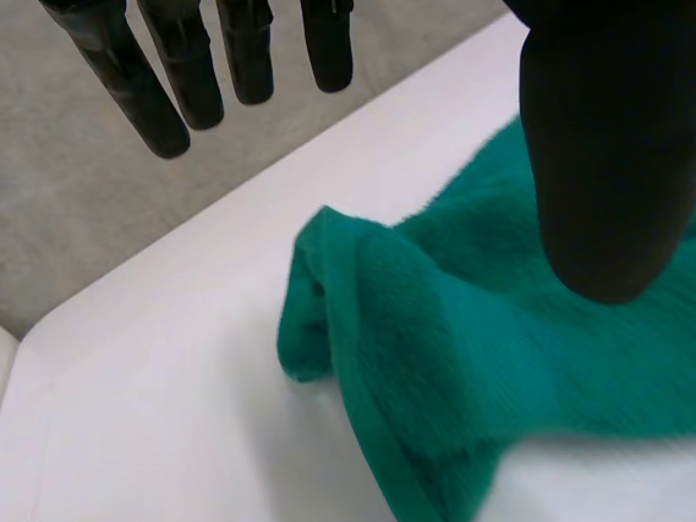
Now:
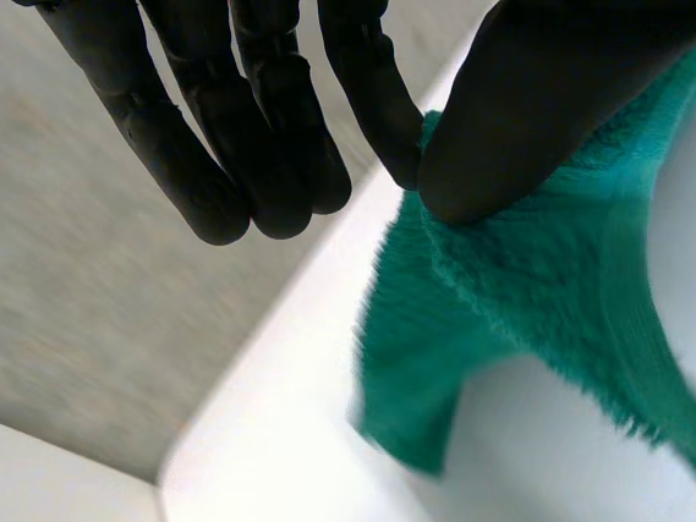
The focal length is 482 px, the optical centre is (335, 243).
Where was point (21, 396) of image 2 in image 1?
out of view
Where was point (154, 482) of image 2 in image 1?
[20, 336]
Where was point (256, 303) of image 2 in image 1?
[199, 187]
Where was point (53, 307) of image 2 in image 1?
out of view
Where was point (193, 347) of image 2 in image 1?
[112, 208]
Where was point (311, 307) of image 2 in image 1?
[255, 208]
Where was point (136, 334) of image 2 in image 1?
[49, 166]
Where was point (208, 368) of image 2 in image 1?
[122, 237]
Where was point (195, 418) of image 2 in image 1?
[88, 286]
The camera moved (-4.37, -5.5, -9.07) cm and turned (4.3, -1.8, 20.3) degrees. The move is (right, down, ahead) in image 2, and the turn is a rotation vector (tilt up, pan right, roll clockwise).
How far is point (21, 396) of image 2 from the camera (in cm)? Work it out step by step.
Match in image 1: out of view, so can't triangulate
Depth ≈ 60.0 cm
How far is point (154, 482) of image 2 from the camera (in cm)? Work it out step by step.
Match in image 1: (20, 336)
Lens distortion: small
Corrected for the turn = (20, 336) rotated by (-4.3, 1.8, -20.3) degrees = (91, 474)
Disparity in x = 91 - 154 = -63 px
Pixels from centre = 91 - 335 = -244 px
Depth = (focal length × move right - pixels from centre × move ahead) / disparity = (482 × (-4.37) - (-244) × (-9.07)) / (-63) = (-2106.34 - 2213.08) / (-63) = -4319.42 / (-63) = 68.6 cm
